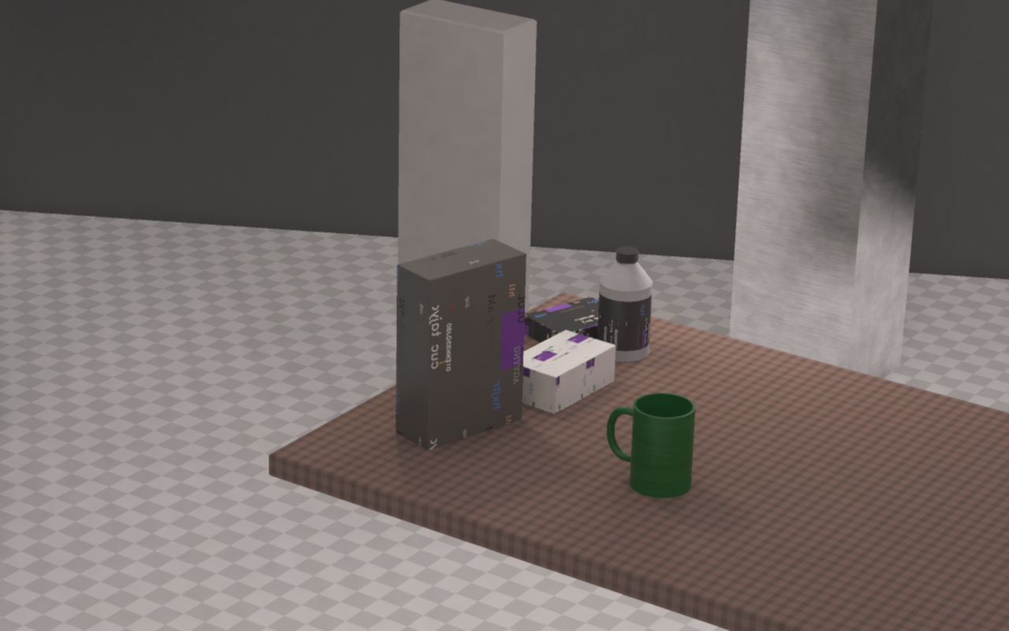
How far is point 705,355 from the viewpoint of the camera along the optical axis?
11.153ft

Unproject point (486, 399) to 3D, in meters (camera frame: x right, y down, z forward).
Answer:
(-0.022, 0.104, 3.146)

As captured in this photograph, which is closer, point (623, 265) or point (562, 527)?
point (562, 527)

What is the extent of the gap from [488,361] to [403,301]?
0.136 metres

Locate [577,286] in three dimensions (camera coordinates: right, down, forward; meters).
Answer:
(0.171, -0.068, 5.988)

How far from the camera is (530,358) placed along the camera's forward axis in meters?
3.247

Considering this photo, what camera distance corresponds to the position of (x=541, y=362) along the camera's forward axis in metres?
3.237

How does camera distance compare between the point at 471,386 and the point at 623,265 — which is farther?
the point at 623,265

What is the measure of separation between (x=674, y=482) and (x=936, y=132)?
3.151 m

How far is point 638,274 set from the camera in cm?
334.6

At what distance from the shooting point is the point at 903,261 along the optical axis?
5.473 meters

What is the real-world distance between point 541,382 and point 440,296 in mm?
237

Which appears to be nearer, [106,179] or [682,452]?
[682,452]

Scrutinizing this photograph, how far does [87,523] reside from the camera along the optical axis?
4822 millimetres

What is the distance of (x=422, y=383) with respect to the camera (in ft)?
10.119

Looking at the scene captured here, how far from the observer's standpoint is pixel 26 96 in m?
6.247

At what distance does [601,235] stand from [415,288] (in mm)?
3162

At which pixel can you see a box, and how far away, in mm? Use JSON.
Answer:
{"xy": [459, 342], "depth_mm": 3086}
